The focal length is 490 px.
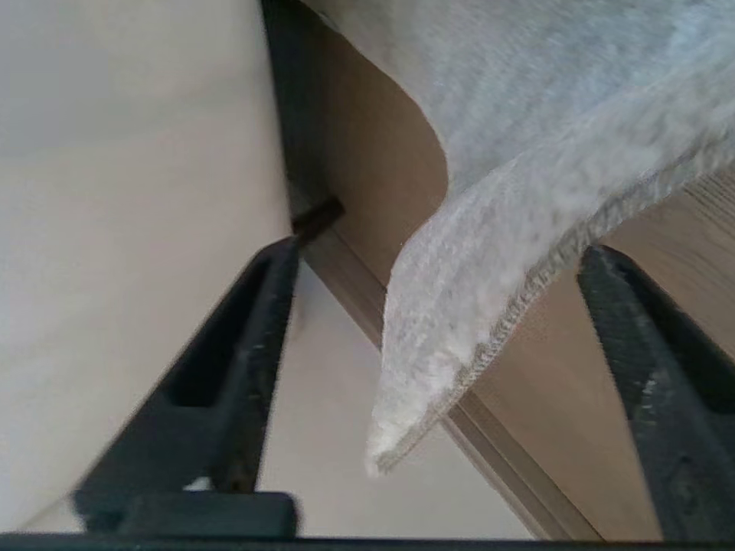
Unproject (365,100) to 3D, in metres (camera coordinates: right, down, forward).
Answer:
(-0.001, -0.191, 0.542)

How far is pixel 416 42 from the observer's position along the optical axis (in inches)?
15.83

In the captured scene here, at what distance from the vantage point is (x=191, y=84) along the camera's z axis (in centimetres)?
31.6

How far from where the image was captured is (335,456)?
0.707 m

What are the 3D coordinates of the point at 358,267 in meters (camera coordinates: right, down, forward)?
(-0.013, -0.012, 0.826)

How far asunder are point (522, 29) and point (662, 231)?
0.162 metres

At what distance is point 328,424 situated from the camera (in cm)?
72.6

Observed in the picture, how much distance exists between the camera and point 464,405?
73.7 centimetres

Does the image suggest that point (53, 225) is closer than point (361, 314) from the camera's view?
Yes

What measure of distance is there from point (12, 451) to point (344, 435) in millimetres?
385

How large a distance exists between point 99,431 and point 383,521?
375mm

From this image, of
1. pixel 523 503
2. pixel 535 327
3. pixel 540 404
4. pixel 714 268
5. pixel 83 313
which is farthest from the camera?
pixel 523 503

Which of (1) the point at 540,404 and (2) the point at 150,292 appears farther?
(1) the point at 540,404

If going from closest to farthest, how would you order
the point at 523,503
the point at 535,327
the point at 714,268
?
the point at 714,268 < the point at 535,327 < the point at 523,503

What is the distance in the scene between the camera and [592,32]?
279mm

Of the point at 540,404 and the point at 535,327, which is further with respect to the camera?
the point at 540,404

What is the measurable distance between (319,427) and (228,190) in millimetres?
428

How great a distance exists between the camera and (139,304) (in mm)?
456

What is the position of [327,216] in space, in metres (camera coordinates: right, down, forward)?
(-0.061, -0.092, 0.776)

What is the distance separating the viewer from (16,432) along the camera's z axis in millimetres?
487

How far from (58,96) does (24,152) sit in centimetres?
3.9

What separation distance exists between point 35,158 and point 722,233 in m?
0.400

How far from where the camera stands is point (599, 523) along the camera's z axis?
63.9 cm
